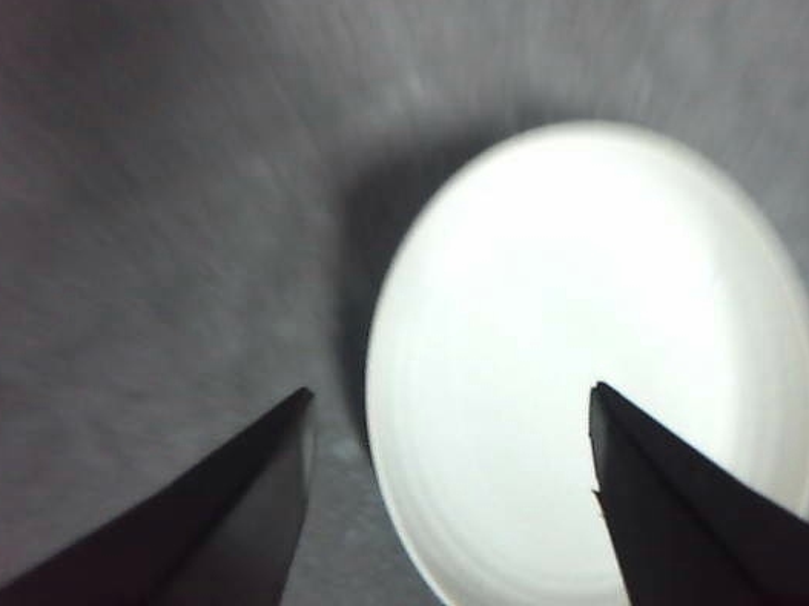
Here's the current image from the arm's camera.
whats the distance gripper tips -> the white plate at 588,253
194 millimetres
